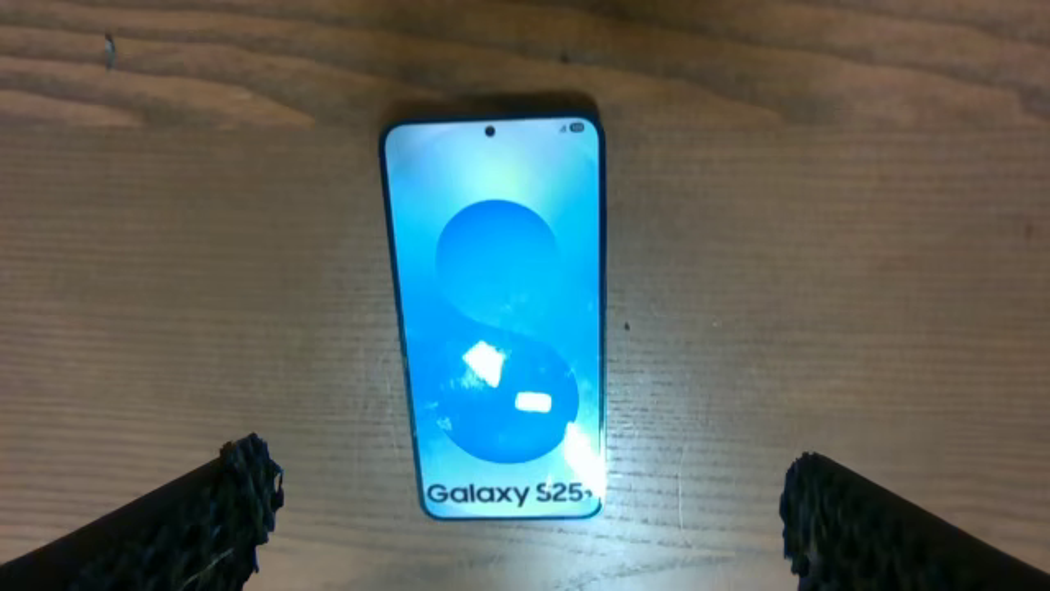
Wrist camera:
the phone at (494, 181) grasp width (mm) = 74
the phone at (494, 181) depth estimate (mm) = 179
